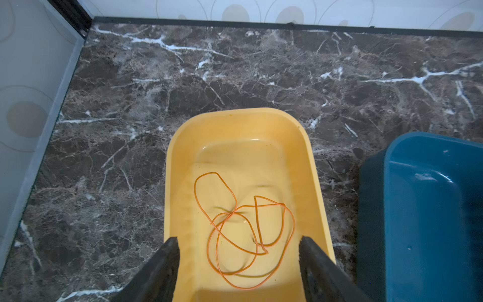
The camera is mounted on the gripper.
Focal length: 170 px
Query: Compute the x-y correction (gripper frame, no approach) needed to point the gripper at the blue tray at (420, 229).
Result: It's 242 mm to the right and 100 mm down in the gripper's frame.
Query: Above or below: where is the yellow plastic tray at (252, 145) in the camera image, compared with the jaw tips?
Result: In the camera image, the yellow plastic tray at (252, 145) is above the jaw tips.
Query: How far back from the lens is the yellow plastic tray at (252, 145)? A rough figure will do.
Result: Looks like 252 mm.
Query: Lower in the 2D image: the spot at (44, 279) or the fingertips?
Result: The spot at (44, 279) is lower in the 2D image.
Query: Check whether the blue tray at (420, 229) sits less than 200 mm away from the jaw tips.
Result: no
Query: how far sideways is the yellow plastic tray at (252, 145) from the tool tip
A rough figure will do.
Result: Best guess: 22 mm to the right.
